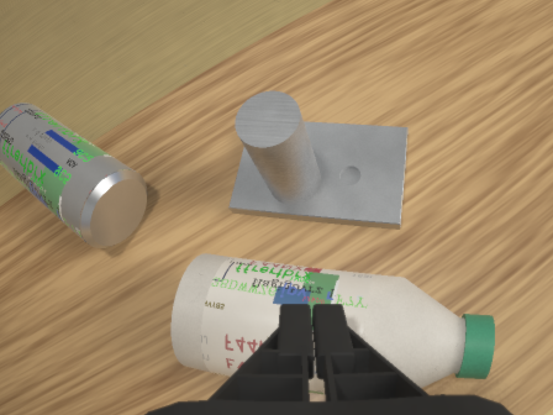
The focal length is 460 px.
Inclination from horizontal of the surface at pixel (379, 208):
0°
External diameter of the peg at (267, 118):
3 centimeters
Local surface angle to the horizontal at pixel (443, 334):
32°
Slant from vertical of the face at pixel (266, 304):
80°
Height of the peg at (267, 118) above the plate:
7 centimeters
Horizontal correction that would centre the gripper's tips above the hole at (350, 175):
9 centimeters
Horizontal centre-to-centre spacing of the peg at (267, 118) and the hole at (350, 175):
3 centimeters
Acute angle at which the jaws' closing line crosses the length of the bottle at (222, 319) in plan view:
10°
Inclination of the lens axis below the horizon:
64°
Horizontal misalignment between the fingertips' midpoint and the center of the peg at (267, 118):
9 centimeters
